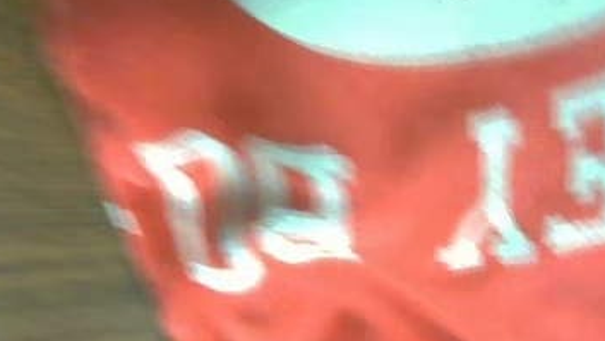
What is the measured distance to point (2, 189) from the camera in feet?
0.430

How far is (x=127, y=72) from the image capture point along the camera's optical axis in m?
0.133

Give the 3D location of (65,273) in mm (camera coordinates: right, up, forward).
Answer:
(-60, -26, 141)

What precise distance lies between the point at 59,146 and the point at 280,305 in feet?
0.245

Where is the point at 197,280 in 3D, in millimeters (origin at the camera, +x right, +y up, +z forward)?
(-28, -30, 151)

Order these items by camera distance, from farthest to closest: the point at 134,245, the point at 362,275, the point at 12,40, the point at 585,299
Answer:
1. the point at 585,299
2. the point at 362,275
3. the point at 134,245
4. the point at 12,40

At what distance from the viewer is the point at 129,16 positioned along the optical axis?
13.1 cm

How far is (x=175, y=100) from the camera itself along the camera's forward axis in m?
0.138

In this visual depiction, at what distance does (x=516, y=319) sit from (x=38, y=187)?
0.160 metres

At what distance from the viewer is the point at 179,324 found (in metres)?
0.154

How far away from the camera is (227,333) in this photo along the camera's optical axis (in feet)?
0.522

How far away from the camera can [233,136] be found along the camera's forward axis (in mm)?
144

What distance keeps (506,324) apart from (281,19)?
13.2 centimetres

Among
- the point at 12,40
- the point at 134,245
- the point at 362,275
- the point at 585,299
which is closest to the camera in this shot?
the point at 12,40

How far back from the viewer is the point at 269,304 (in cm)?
16.1

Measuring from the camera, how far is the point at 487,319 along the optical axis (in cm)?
19.0

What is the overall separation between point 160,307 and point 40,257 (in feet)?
0.111

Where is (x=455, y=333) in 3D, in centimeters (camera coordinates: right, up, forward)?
(5.2, -5.5, 18.6)

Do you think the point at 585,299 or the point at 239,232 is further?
the point at 585,299

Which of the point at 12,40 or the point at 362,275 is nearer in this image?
the point at 12,40

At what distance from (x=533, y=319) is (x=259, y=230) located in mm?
113

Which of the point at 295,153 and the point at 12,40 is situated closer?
the point at 12,40

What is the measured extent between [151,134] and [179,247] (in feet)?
0.101
